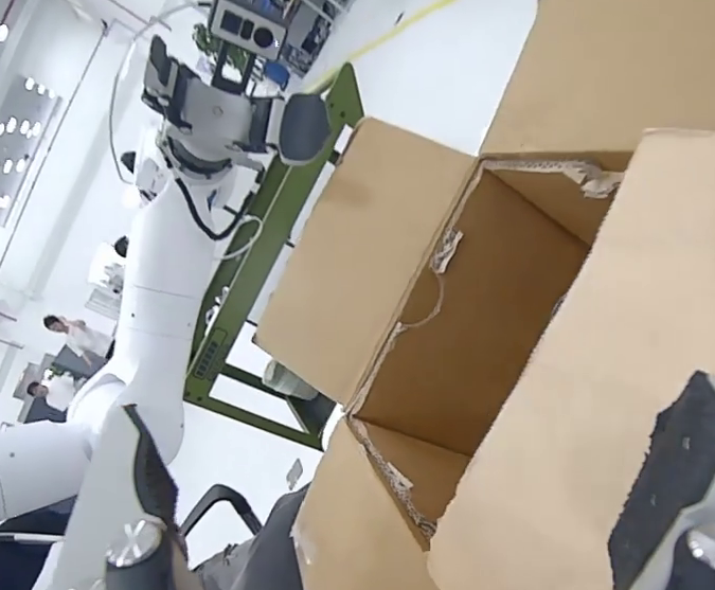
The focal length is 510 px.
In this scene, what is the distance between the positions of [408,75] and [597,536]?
3488mm

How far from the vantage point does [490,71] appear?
2.369 meters

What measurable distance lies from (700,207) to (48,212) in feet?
23.832

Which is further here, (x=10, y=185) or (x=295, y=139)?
(x=10, y=185)

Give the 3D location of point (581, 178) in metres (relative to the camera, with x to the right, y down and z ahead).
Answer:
(0.129, -0.069, 0.295)

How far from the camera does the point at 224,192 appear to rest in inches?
22.08

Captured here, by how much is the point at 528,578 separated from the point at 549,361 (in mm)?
96

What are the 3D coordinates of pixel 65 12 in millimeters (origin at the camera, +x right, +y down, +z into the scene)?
(-3355, -3218, 6503)

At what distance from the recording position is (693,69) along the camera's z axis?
22.8 cm

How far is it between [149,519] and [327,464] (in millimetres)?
326

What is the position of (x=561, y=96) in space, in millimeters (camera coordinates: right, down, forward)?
(125, -124, 320)

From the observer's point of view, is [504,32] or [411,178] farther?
[504,32]

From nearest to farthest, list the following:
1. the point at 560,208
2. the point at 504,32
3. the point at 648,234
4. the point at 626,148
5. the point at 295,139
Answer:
the point at 648,234, the point at 626,148, the point at 560,208, the point at 295,139, the point at 504,32

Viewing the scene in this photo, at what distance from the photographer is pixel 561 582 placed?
17.4 centimetres

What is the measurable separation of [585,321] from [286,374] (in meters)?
1.120

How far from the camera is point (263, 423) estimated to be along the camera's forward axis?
1.033 m

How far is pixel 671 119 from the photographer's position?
0.233 m

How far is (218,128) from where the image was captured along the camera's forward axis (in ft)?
1.524

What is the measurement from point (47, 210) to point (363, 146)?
697.7 cm

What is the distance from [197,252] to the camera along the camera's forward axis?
56.7cm

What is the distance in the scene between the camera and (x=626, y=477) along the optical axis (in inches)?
6.75

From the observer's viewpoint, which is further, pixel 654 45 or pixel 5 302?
pixel 5 302

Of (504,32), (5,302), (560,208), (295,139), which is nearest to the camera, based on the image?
(560,208)
